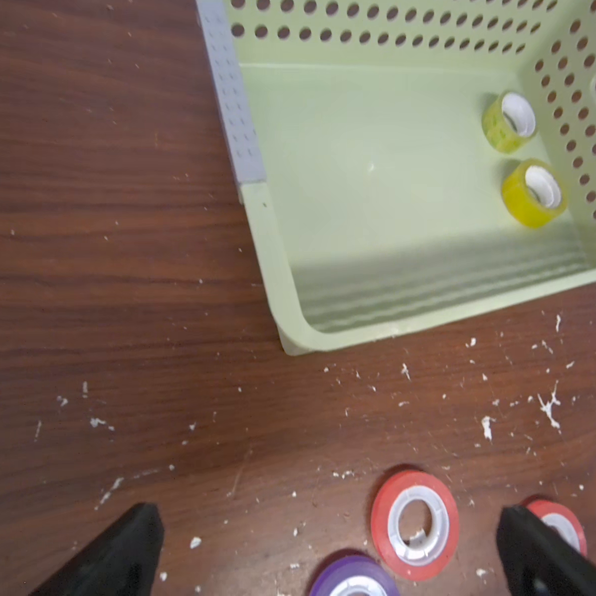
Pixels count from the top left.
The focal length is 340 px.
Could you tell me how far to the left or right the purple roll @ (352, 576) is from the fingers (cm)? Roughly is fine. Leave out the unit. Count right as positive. 1
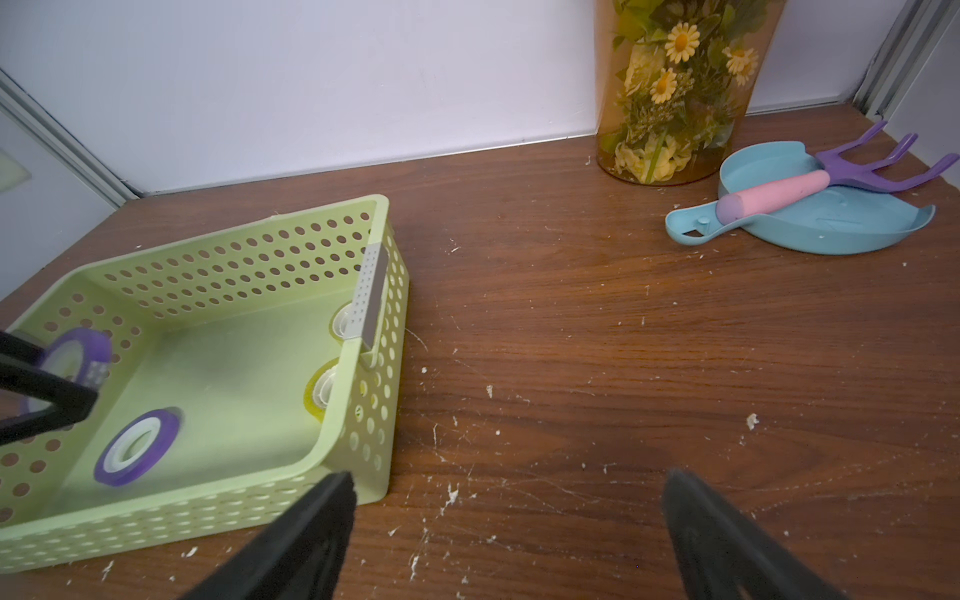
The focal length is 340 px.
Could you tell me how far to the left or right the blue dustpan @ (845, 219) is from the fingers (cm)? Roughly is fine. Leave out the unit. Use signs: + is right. 29
